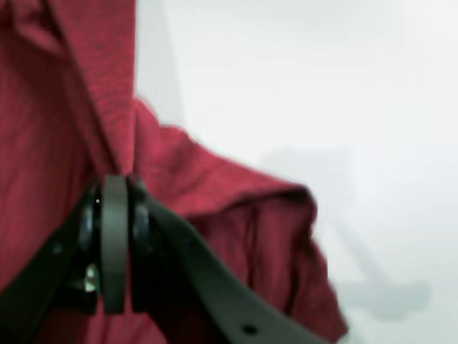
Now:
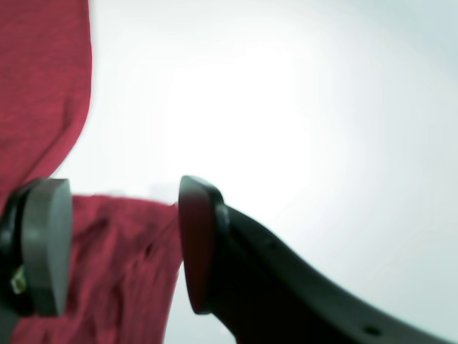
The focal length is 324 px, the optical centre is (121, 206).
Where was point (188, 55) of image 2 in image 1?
[303, 54]
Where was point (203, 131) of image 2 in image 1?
[332, 155]
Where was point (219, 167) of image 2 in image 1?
[359, 205]
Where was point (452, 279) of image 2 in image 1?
out of view
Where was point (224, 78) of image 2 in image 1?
[360, 78]
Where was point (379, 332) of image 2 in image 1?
on the gripper
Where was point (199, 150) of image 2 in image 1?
[327, 182]
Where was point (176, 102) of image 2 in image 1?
[288, 120]
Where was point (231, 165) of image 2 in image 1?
[380, 200]
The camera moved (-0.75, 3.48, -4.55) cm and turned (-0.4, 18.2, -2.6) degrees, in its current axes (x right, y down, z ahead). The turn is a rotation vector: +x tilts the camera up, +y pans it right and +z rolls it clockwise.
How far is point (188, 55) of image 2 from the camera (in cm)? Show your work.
Same point in image 1: (303, 54)
Lens distortion: small
With the camera's turn undone = (303, 54) rotated by (0.4, -18.2, 2.6) degrees = (191, 74)
Shift in y = 74 − 55 = 19 px
Pixels from centre = 74 − 206 = -132 px
Depth = (focal length × move down − pixels from centre × move ahead) ÷ shift = (324 × 3.48 − (-132) × (-4.55)) ÷ 19 = (1127.52 − 600.6) ÷ 19 = 526.92 ÷ 19 = 27.7 cm
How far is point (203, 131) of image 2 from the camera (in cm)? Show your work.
Same point in image 1: (332, 155)
Lens distortion: small
With the camera's turn undone = (332, 155) rotated by (0.4, -18.2, 2.6) degrees = (209, 166)
Shift in y = 166 − 131 = 35 px
Pixels from centre = 166 − 206 = -40 px
Depth = (focal length × move down − pixels from centre × move ahead) ÷ shift = (324 × 3.48 − (-40) × (-4.55)) ÷ 35 = (1127.52 − 182) ÷ 35 = 945.52 ÷ 35 = 27.0 cm
